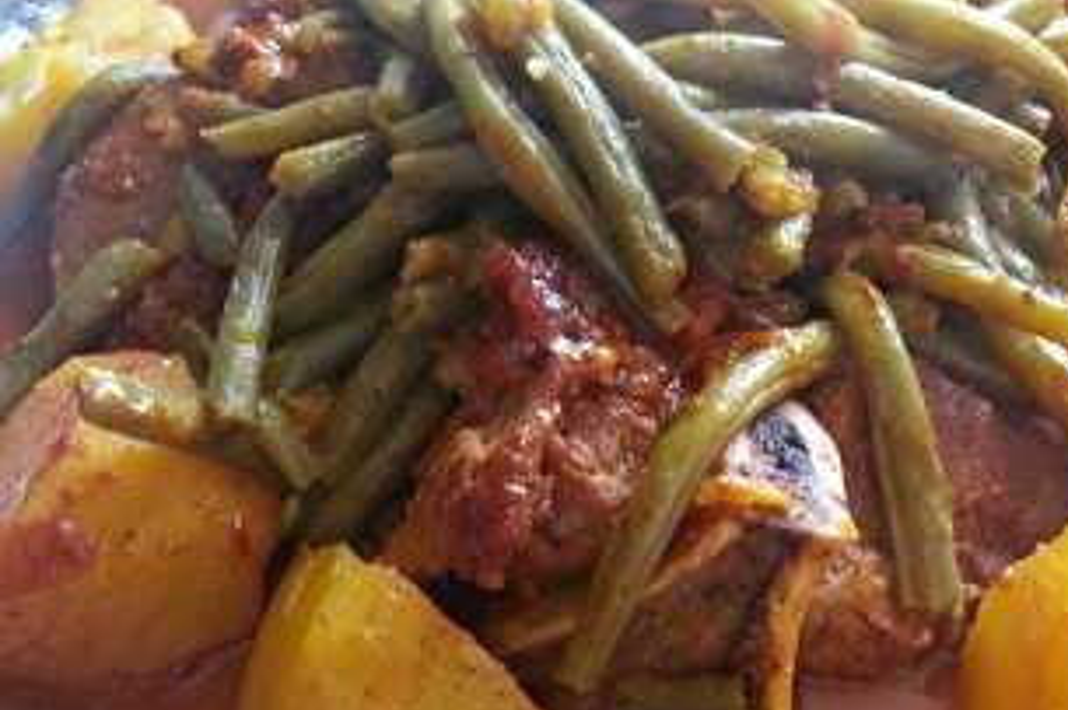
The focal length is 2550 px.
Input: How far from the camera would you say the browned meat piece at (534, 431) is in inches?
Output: 17.0
